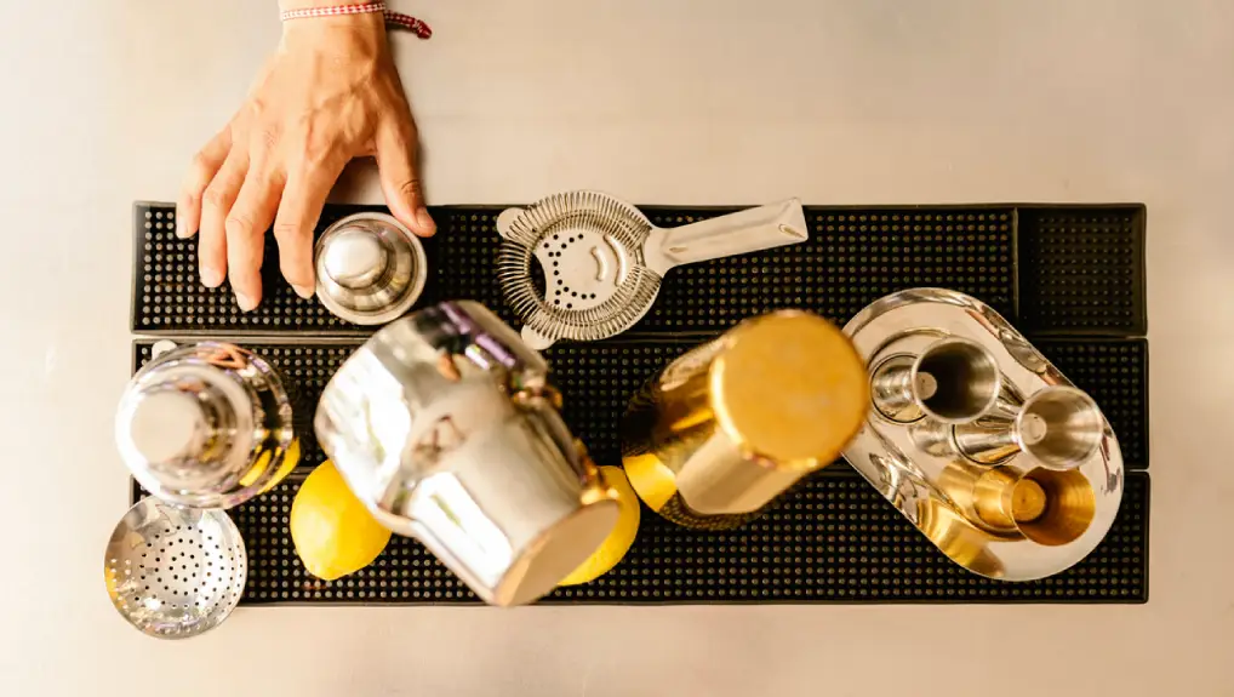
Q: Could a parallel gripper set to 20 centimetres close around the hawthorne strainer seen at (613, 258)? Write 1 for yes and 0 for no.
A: 1
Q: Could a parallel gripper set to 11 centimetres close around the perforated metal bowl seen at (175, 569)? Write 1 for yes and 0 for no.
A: 1
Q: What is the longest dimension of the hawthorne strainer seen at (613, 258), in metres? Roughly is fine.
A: About 0.18 metres, I think.
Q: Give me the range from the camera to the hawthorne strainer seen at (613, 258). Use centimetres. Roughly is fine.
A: Around 57 centimetres.
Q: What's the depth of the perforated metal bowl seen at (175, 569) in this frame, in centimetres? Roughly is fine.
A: It's 57 centimetres away.
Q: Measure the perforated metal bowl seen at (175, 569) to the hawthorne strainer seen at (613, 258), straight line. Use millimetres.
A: They're about 308 millimetres apart.
